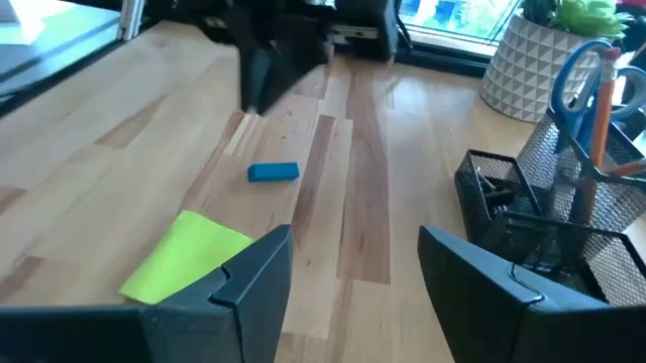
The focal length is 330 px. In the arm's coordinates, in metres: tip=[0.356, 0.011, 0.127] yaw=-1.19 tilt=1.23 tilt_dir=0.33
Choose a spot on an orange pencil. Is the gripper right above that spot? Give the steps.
Orange pencil: pixel (603, 101)
Going straight down, the gripper lands: below the image
Offset right in the image ≈ 0.168 m
Offset up in the image ≈ 0.127 m
Image right, in the arm's axes = (cos(yaw), sin(yaw)) = (cos(-1.19), sin(-1.19)) = (0.372, -0.928)
Image up, in the arm's axes = (-sin(yaw), cos(yaw)) = (0.928, 0.372)
Move = offset right * image right + offset up * image up = 0.168 * (0.372, -0.928) + 0.127 * (0.928, 0.372) = (0.180, -0.109) m
Goal = tip + move = (0.356, 0.011) + (0.180, -0.109) = (0.536, -0.098) m
Length of the move = sqrt(0.180^2 + (-0.109)^2) = 0.210 m
Lined up (within 0.02 m)? 0.210 >= 0.02, so no
